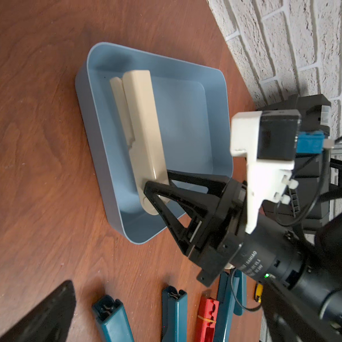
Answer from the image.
the box seen at (185, 118) depth from viewpoint (mm): 333
camera-to-point at (13, 246) distance (mm): 160
closer to viewer the point at (254, 220) vs the point at (58, 314): point at (58, 314)
farther object (the point at (82, 14) | the point at (219, 26)): point at (219, 26)
depth at the point at (124, 94) (mm): 195
depth at the point at (194, 160) (mm): 355
the box seen at (185, 118) to the point at (194, 160) dist (mm): 72
